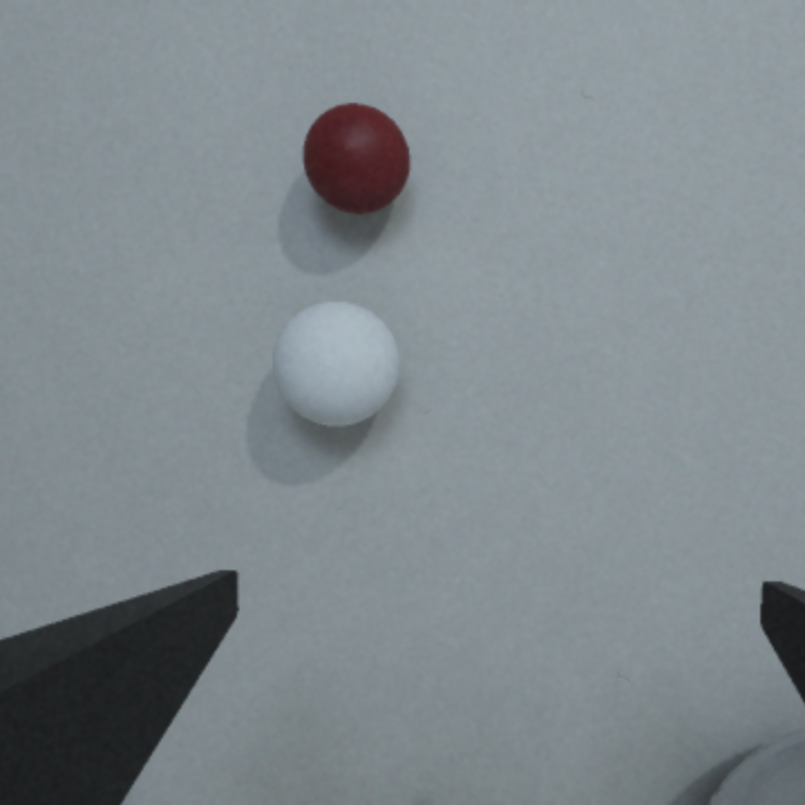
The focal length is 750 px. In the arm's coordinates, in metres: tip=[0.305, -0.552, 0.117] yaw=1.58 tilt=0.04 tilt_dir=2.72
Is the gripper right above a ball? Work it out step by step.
Ball: pixel (336, 363)
Spot straight below the gripper: (495, 470)
Error right in the picture: about -0.048 m
Error up in the picture: about 0.038 m
Picture right, in the arm's axes = (cos(yaw), sin(yaw)) = (cos(1.58), sin(1.58)) = (-0.009, 1.000)
Picture up, in the arm's axes = (-sin(yaw), cos(yaw)) = (-1.000, -0.009)
Move = error right * picture right + error up * picture up = -0.048 * (-0.009, 1.000) + 0.038 * (-1.000, -0.009) = (-0.038, -0.048) m
Target = tip + move = (0.305, -0.552) + (-0.038, -0.048) = (0.267, -0.600) m
Distance to move = sqrt((-0.038)^2 + (-0.048)^2) = 0.061 m
Lined up (within 0.02 m)? 0.061 >= 0.02, so no
